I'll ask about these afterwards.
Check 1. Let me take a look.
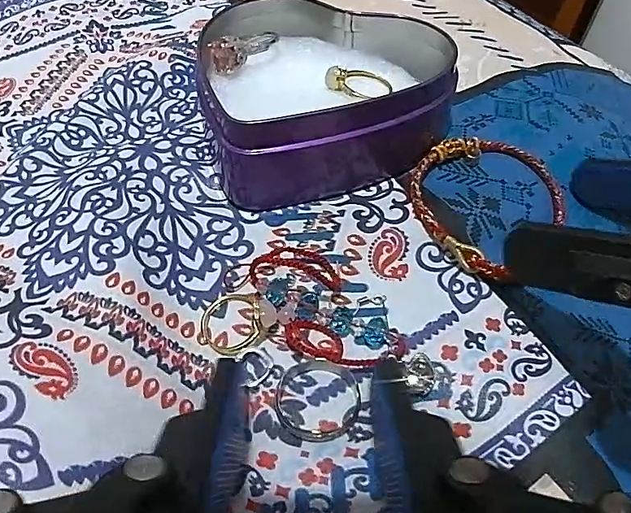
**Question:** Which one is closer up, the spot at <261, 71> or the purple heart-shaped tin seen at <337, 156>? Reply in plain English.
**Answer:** The purple heart-shaped tin seen at <337, 156>, by the look of it.

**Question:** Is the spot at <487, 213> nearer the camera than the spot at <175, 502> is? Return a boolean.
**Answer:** False

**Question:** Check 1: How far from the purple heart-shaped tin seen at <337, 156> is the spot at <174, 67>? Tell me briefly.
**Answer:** Roughly 10.6 cm.

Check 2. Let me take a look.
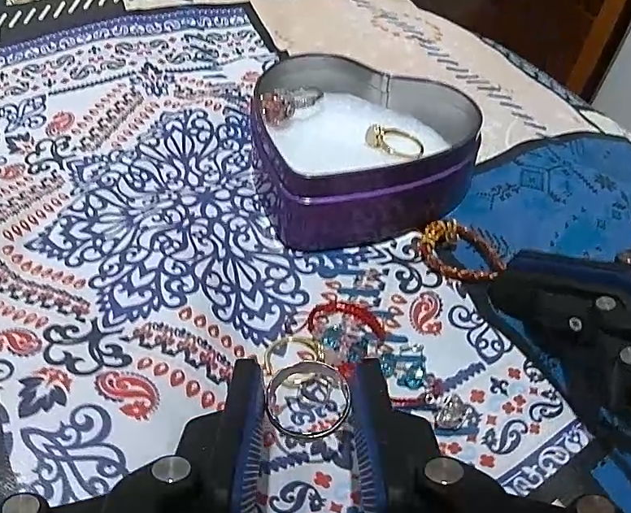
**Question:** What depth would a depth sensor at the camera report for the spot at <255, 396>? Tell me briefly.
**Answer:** That's 10.9 cm.

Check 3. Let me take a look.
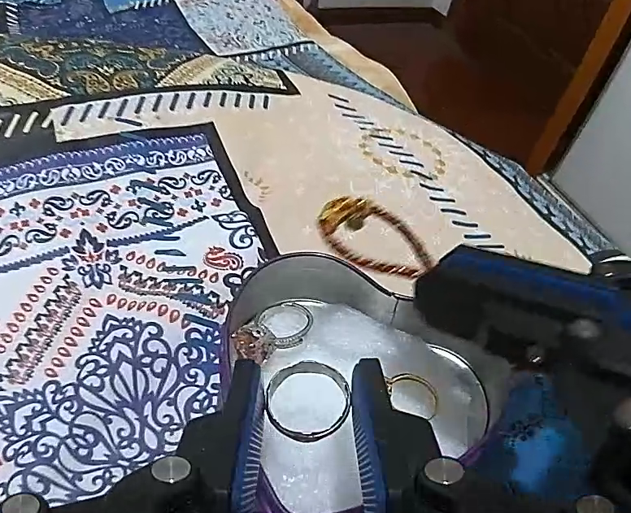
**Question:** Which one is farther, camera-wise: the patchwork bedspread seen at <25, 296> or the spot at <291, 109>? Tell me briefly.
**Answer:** That would be the spot at <291, 109>.

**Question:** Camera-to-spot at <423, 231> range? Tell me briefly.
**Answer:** The camera is 25.0 cm from the spot at <423, 231>.

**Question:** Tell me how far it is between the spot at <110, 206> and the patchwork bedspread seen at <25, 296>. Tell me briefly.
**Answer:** It comes to 6.0 cm.

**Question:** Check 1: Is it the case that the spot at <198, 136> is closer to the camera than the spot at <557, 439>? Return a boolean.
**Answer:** False

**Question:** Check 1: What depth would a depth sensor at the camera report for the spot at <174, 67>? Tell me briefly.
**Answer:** Approximately 21.2 cm.

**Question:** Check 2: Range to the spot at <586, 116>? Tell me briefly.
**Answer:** Looks like 29.2 cm.

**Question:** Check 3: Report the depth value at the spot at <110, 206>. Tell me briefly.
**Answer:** I'd say 21.7 cm.

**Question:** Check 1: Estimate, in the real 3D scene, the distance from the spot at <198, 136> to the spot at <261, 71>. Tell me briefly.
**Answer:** The distance is about 3.5 cm.

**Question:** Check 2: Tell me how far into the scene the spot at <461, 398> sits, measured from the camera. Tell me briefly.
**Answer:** Close to 15.2 cm.

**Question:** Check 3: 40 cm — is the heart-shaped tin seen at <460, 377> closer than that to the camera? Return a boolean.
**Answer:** True

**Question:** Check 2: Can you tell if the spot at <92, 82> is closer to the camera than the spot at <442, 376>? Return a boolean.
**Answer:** False

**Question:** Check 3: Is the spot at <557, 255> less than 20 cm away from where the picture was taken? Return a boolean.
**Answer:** False

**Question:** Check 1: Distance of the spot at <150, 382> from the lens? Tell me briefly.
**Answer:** It's 11.4 cm away.

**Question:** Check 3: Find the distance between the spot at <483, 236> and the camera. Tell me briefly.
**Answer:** Looks like 25.5 cm.

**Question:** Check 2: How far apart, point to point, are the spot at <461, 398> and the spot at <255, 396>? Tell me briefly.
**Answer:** Somewhere around 7.5 cm.

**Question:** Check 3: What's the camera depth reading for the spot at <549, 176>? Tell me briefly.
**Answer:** I'd estimate 123.2 cm.

